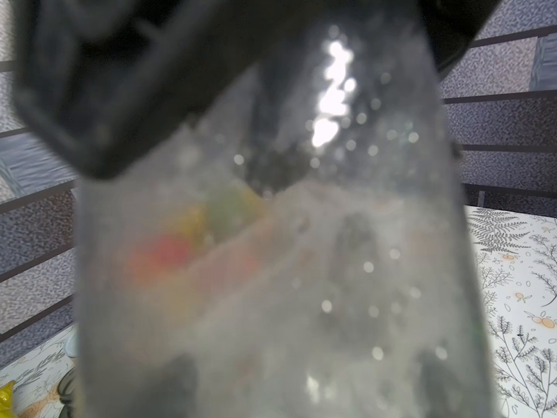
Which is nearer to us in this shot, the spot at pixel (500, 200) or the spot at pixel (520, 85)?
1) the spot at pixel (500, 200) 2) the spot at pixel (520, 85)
2
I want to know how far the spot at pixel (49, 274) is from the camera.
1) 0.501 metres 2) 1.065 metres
1
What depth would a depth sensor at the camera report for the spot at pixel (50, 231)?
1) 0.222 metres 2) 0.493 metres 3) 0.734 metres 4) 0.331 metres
2
